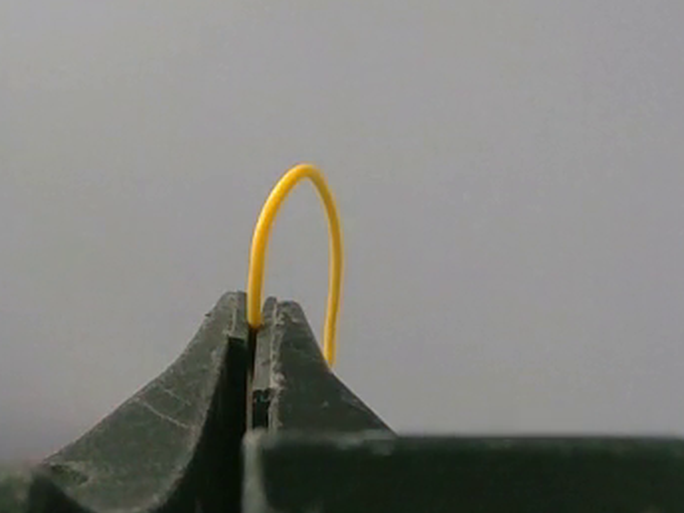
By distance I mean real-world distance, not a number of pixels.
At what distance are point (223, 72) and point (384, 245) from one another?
0.477ft

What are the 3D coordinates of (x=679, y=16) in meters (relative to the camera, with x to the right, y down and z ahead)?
(0.165, -0.118, 0.427)

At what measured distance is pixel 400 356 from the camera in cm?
58.5

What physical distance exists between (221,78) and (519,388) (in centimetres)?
27.4

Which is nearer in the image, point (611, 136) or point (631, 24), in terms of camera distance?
point (631, 24)

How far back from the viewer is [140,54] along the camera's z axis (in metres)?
0.518

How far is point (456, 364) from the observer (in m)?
0.576

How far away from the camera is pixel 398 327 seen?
0.573m

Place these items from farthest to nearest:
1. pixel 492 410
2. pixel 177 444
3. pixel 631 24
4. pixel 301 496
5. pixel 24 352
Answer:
pixel 24 352 > pixel 492 410 > pixel 631 24 > pixel 177 444 > pixel 301 496

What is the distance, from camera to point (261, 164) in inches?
21.10

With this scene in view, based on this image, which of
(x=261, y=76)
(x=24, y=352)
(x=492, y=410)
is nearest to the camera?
(x=261, y=76)

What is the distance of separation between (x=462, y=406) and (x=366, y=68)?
0.790 feet

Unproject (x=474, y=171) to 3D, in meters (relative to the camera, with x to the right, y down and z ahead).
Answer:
(0.075, -0.049, 0.500)

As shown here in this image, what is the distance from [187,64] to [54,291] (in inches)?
9.09

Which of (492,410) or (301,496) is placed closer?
(301,496)

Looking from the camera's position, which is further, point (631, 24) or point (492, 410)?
point (492, 410)

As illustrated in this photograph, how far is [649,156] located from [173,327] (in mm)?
346

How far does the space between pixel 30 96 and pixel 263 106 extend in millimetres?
165

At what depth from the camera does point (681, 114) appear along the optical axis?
0.453 meters

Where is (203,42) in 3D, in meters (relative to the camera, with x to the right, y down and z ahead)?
(-0.083, -0.127, 0.503)

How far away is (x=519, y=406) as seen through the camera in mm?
575

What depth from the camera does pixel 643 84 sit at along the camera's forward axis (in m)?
0.449

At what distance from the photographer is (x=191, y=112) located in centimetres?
53.0
